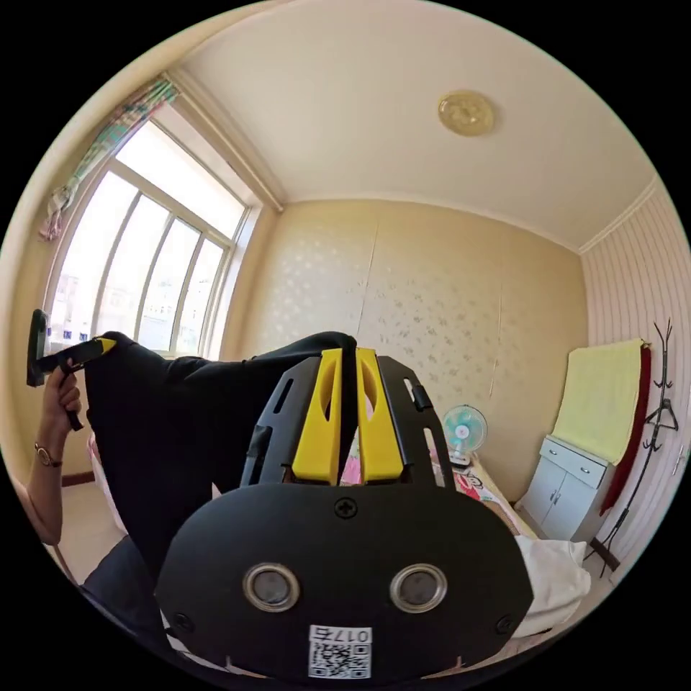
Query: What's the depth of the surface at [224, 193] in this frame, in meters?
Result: 1.627 meters
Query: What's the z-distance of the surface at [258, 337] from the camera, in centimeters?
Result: 215.5 centimeters
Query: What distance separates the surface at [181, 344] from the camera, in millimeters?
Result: 1606 millimeters
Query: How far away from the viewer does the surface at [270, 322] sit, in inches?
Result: 83.9 inches
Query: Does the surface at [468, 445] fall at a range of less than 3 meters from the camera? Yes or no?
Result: yes
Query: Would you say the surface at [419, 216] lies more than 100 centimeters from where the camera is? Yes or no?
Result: yes
